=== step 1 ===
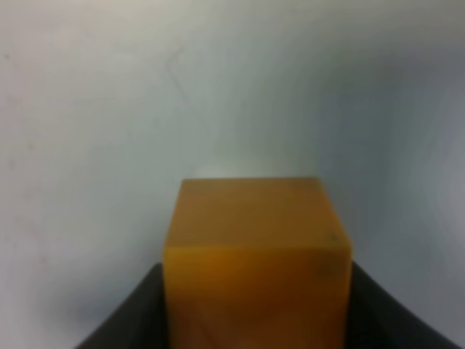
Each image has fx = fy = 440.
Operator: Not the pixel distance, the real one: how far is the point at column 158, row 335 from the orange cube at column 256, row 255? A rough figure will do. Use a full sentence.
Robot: distance from the point at column 158, row 335 to the orange cube at column 256, row 255 is roughly 29 millimetres
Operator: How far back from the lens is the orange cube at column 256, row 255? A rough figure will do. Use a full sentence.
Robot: From the look of it, the orange cube at column 256, row 255 is 101 millimetres from the camera.
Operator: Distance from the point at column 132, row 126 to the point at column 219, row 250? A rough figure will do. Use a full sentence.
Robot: The direct distance between the point at column 219, row 250 and the point at column 132, row 126 works out to 49 millimetres.
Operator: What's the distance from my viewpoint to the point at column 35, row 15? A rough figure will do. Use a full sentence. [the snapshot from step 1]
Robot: The z-distance from the camera to the point at column 35, row 15 is 115 millimetres.
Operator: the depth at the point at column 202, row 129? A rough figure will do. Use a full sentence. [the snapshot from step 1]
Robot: The point at column 202, row 129 is at a depth of 130 millimetres.
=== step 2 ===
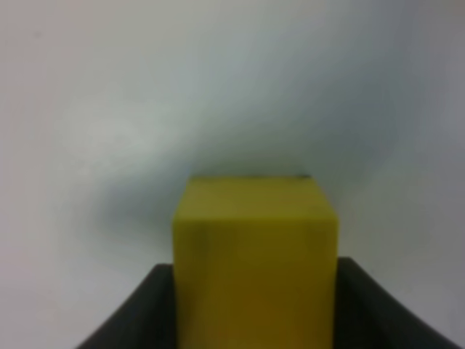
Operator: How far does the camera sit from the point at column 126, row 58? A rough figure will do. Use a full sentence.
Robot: The point at column 126, row 58 is at a depth of 134 millimetres.
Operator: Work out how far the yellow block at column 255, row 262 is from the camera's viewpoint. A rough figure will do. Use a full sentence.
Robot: The scene depth at the yellow block at column 255, row 262 is 115 millimetres.
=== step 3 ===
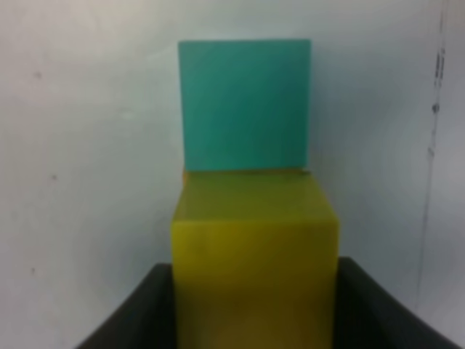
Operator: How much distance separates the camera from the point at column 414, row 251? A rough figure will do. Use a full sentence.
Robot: The estimated depth of the point at column 414, row 251 from the camera is 205 millimetres.
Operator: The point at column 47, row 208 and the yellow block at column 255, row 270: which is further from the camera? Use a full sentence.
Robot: Of the point at column 47, row 208 and the yellow block at column 255, row 270, the one sitting further away is the point at column 47, row 208.
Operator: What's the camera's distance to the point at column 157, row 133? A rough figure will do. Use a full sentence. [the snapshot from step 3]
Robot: Along the camera's viewing axis, the point at column 157, row 133 is 178 millimetres out.
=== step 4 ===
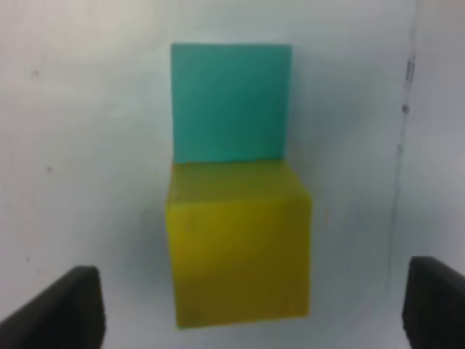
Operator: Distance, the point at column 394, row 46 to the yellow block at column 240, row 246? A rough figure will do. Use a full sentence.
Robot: The vector from the point at column 394, row 46 to the yellow block at column 240, row 246 has a length of 121 millimetres.
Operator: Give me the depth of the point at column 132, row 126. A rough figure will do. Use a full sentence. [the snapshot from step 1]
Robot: The range from the camera to the point at column 132, row 126 is 129 millimetres.
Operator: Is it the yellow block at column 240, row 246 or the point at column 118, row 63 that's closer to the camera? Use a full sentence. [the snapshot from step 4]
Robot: The yellow block at column 240, row 246 and the point at column 118, row 63 differ in depth, and the closer of them is the yellow block at column 240, row 246.
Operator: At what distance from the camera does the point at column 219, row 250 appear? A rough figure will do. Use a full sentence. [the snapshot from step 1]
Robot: The distance between the lens and the point at column 219, row 250 is 101 millimetres.
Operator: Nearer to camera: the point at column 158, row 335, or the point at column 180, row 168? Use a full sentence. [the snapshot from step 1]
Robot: The nearer to the camera, of the point at column 158, row 335 and the point at column 180, row 168, is the point at column 158, row 335.
